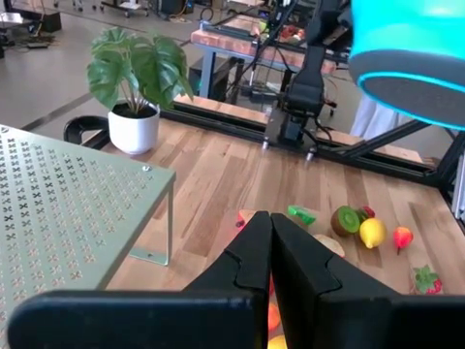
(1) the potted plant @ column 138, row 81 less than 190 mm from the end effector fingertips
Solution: no
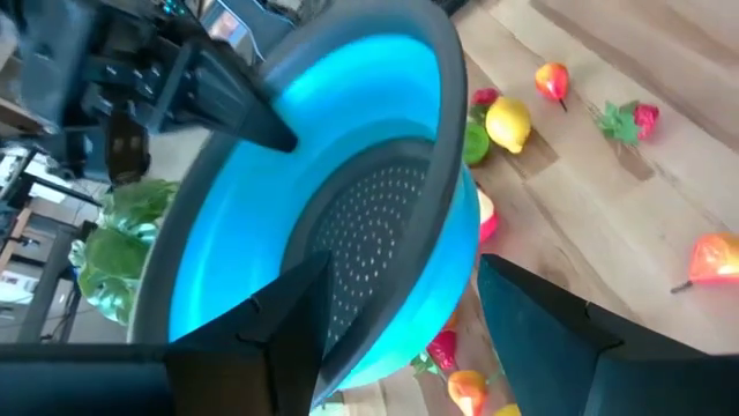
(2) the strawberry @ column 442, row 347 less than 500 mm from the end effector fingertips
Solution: yes
